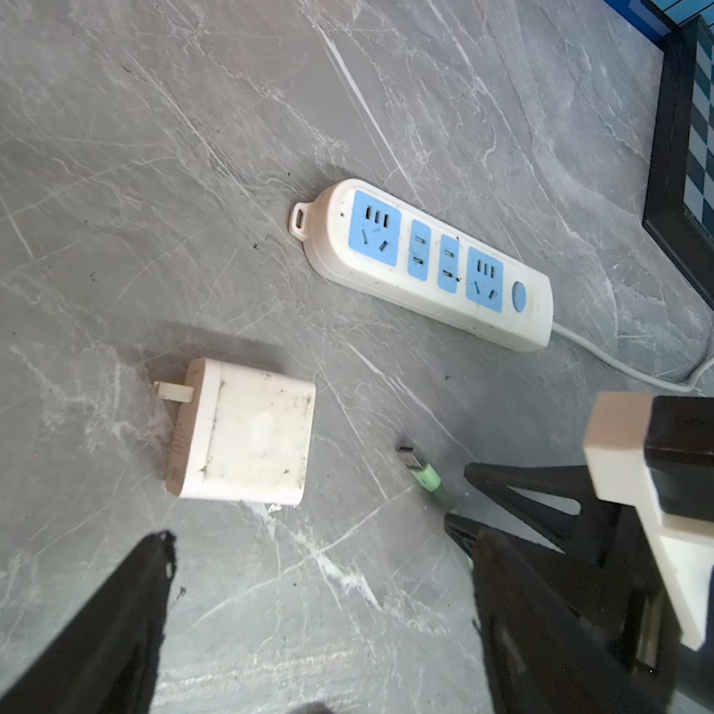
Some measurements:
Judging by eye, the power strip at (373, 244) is 260 mm from the camera.
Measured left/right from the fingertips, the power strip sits 27 mm to the right.
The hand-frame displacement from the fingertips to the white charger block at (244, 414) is 35 mm to the left, 48 mm down and 97 mm forward.
